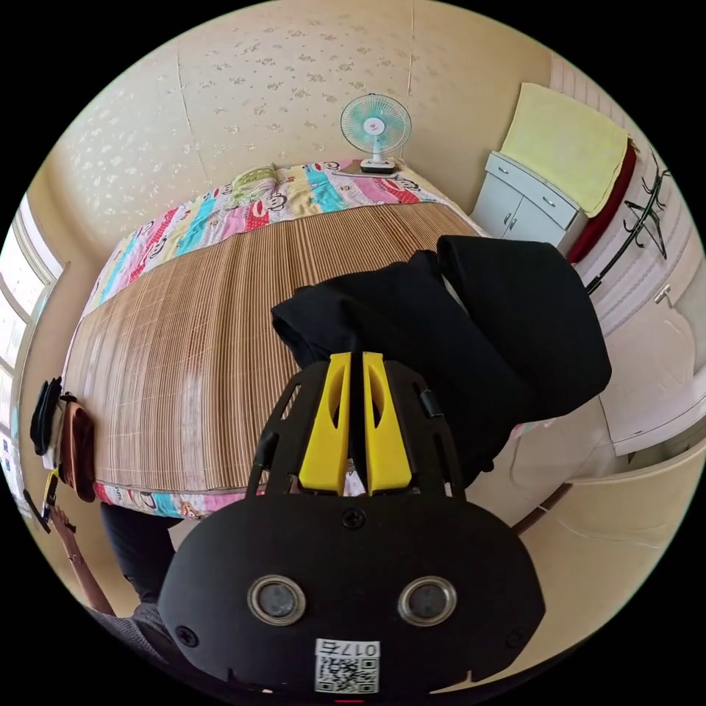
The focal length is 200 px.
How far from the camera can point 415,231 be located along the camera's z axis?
0.656 metres

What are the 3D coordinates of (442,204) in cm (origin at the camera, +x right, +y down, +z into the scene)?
(40.6, -73.4, 75.5)

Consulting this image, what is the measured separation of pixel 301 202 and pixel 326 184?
0.768 feet

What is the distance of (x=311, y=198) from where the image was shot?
2.639 ft

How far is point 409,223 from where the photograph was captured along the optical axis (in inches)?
26.73

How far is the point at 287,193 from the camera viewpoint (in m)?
0.845

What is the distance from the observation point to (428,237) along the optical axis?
64.0 centimetres

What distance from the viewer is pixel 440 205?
750mm

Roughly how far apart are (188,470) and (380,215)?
102.4 cm

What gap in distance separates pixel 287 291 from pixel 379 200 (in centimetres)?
65.6

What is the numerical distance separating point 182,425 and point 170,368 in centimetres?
17.7

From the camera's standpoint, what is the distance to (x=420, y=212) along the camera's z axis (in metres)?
0.715

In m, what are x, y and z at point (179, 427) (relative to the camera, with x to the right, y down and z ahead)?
(-0.433, 0.163, 0.376)

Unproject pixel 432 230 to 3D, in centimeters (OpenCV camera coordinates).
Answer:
(29.1, -49.3, 65.8)

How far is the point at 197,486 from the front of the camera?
0.323 metres

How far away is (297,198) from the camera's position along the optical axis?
81.8 cm
